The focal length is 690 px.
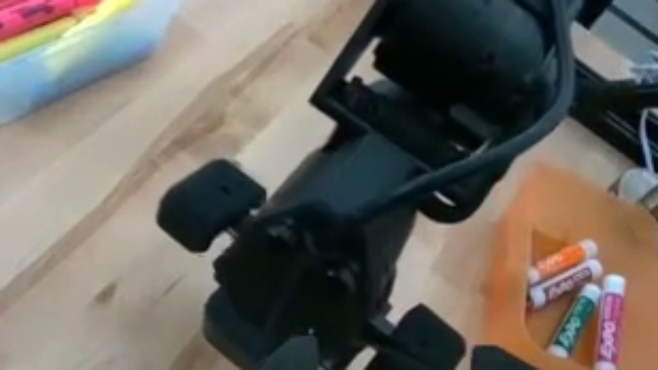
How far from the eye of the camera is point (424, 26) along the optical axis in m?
0.271

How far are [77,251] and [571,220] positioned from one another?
42.2 cm

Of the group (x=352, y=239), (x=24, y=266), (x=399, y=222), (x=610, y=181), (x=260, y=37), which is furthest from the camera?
(x=610, y=181)

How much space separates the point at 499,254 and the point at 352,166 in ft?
1.111

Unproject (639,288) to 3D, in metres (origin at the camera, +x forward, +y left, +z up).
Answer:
(0.603, -0.277, -0.092)

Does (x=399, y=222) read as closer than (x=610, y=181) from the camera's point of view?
Yes

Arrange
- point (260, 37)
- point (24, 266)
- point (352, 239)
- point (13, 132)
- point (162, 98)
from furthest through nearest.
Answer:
point (260, 37) → point (162, 98) → point (13, 132) → point (24, 266) → point (352, 239)

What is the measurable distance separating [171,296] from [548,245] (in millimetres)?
345

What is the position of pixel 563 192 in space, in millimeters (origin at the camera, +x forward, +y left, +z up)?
(621, -212, -8)

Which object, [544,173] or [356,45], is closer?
[356,45]

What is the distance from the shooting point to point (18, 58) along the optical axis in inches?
17.81

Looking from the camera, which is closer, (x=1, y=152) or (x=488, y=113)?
(x=488, y=113)

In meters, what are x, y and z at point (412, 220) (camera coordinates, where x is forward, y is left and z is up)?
(0.286, -0.034, -0.015)

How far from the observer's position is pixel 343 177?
259mm

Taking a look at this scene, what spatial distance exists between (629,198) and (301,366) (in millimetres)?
682

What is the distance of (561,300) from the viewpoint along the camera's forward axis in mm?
576

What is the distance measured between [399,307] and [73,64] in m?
0.293

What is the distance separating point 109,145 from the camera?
505 mm

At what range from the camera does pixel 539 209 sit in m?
0.616

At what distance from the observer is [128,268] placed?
1.480 ft

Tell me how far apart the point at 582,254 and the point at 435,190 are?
0.376 metres

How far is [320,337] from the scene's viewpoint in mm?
262

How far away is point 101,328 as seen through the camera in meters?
0.420
